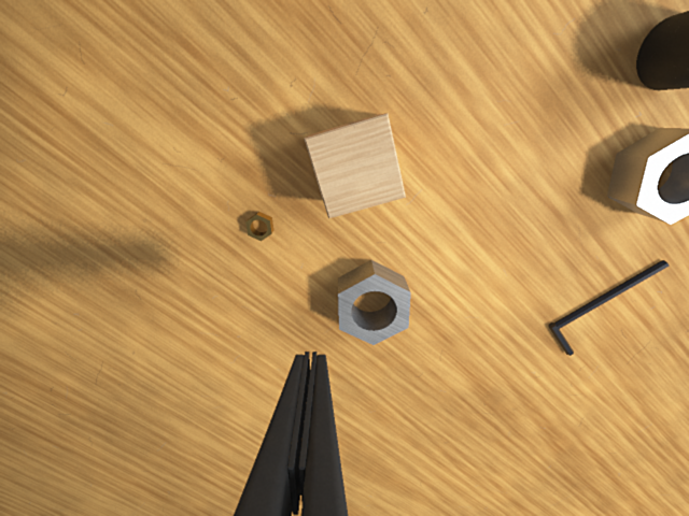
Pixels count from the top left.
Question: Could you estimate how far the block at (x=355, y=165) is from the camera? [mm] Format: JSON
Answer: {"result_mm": 143}

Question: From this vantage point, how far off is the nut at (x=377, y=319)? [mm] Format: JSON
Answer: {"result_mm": 201}

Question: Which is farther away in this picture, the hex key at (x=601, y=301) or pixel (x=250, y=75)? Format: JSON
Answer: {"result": "hex key at (x=601, y=301)"}

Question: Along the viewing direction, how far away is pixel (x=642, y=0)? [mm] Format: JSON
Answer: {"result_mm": 152}

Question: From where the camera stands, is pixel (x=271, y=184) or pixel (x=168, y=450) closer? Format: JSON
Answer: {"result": "pixel (x=271, y=184)"}

